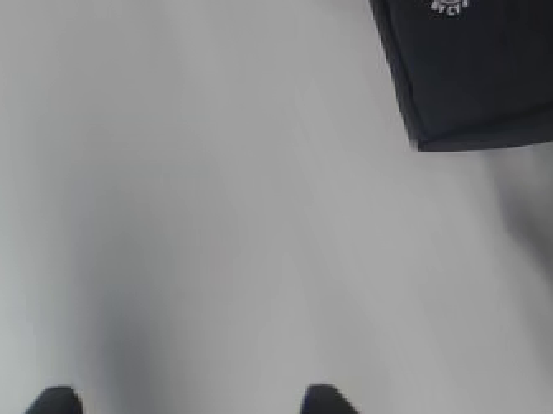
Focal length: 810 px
camera depth of the spot at (81,126): 39 centimeters
camera range to the spot at (537,383): 43 centimeters
the spot at (505,175) depth: 43 centimeters
the spot at (228,145) → the spot at (505,175) length: 14 centimeters
the spot at (189,182) range from camera: 40 centimeters
depth reading for the spot at (228,43): 41 centimeters
distance the spot at (537,383) to the spot at (81,126): 26 centimeters
measured depth of the spot at (228,145): 40 centimeters
